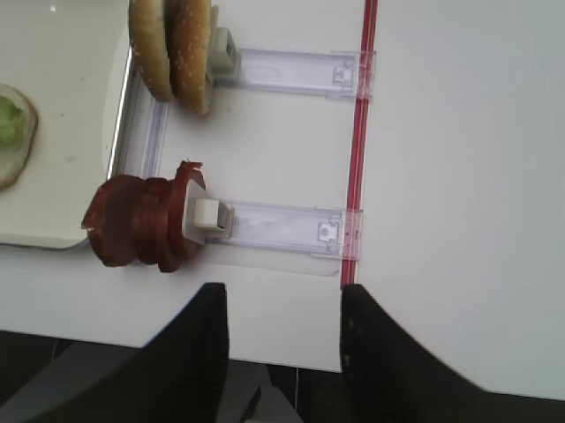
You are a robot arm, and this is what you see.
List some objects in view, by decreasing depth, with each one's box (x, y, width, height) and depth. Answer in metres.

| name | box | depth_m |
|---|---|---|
| white tray | [0, 0, 128, 249] | 0.367 |
| bun with lettuce | [0, 84, 38, 105] | 0.339 |
| white plastic block | [194, 198, 31, 33] | 0.292 |
| sesame burger bun | [170, 0, 42, 115] | 0.278 |
| sesame burger bun | [128, 0, 50, 101] | 0.266 |

